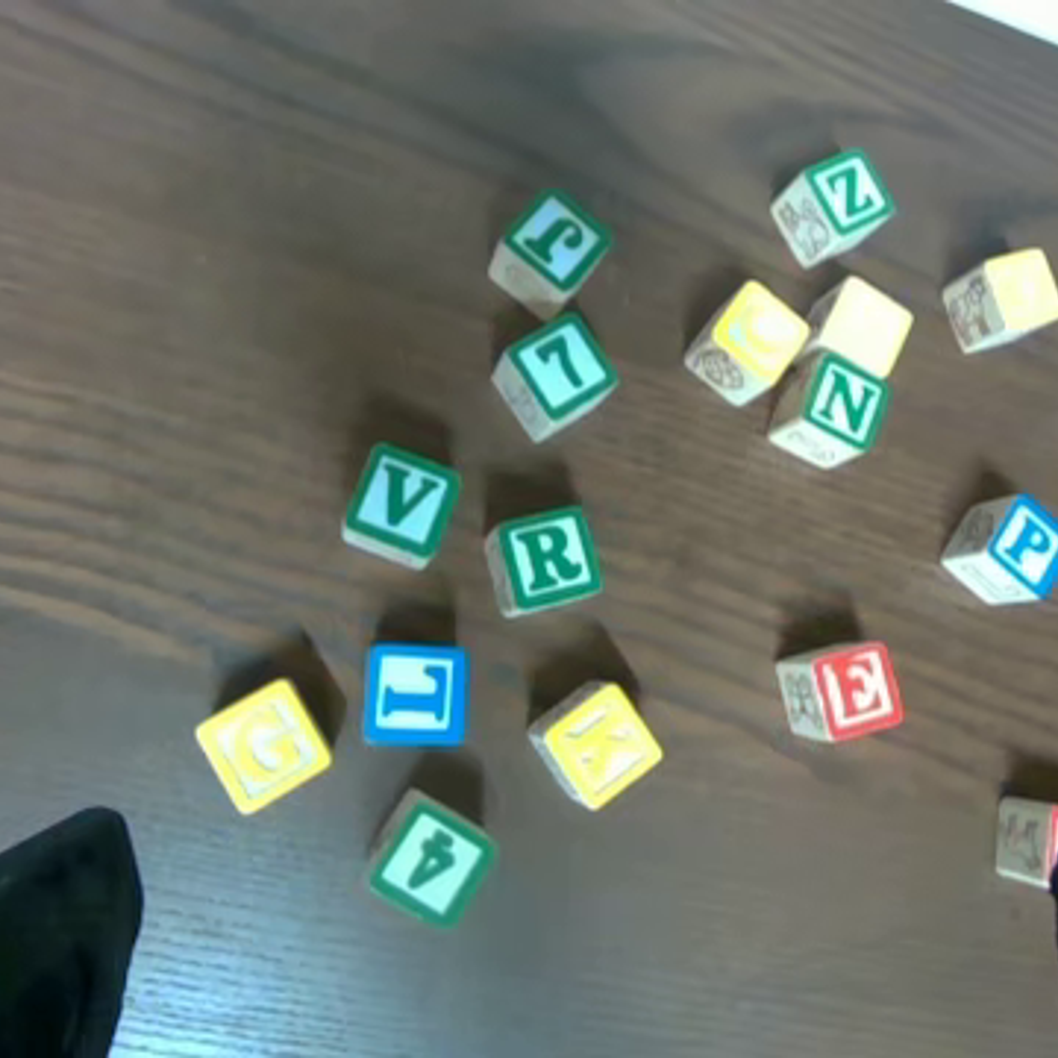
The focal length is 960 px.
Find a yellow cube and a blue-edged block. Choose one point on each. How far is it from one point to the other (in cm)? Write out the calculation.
Yellow cube: at (592, 739), depth ≈ 30.8 cm
Blue-edged block: at (415, 674), depth ≈ 29.7 cm
Offset across the image ≈ 5.9 cm
Depth offset = 30.8 - 29.7 = 1.1 cm
Distance = sqrt(offset across the image^2 + depth offset^2) = sqrt(5.9^2 + 1.1^2) = 6.0 cm
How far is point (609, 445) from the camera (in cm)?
35.7
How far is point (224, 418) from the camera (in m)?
0.32
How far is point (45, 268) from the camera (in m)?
0.32
